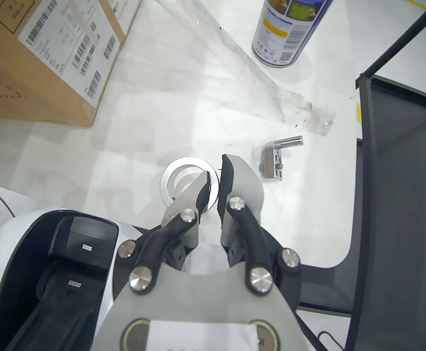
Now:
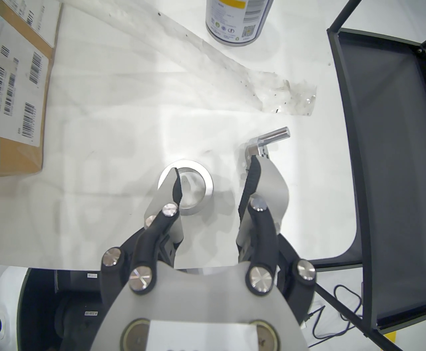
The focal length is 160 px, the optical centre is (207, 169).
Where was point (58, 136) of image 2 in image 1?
[111, 104]
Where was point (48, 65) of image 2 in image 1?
[118, 48]
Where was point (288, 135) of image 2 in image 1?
[301, 143]
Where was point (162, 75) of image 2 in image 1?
[206, 77]
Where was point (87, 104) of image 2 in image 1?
[141, 86]
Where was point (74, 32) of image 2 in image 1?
[144, 28]
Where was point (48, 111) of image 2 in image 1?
[108, 83]
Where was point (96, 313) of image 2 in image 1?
[79, 284]
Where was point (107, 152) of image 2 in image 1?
[147, 125]
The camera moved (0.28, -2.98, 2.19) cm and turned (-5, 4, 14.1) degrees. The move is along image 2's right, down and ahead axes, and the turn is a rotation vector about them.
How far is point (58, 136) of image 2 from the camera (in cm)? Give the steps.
In image 1: (111, 104)
Lens distortion: too large to triangulate
Estimated depth ≈ 15.6 cm
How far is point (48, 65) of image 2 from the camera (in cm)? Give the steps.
In image 1: (118, 48)
Lens distortion: too large to triangulate
Estimated depth ≈ 15.7 cm
